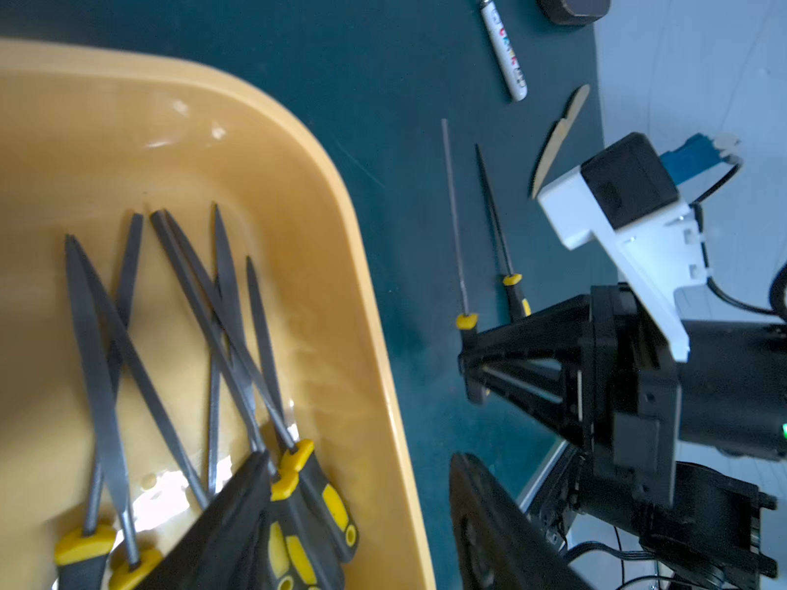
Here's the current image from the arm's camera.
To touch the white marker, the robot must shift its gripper 12.6 centimeters to the right, 12.2 centimeters up and 28.2 centimeters forward.
